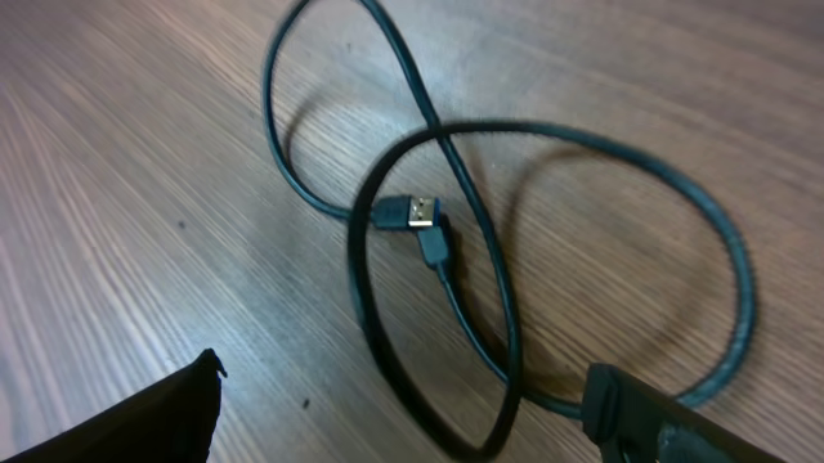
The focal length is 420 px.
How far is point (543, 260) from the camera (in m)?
0.171
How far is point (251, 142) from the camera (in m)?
0.242
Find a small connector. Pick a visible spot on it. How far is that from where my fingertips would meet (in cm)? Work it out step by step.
Where the fingertips would meet: pixel (406, 383), depth ≈ 9.5 cm
Small connector: pixel (402, 212), depth ≈ 18.1 cm
Ahead = object depth - fingertip depth = 18.1 - 9.5 = 8.6 cm
Right of the fingertips ≈ -0.2 cm
Down from the fingertips ≈ -4.3 cm
Distance = √(ahead² + right² + down²) = √(8.6² + (-0.2)² + (-4.3)²) = 9.6 cm
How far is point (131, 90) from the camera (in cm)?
29.4
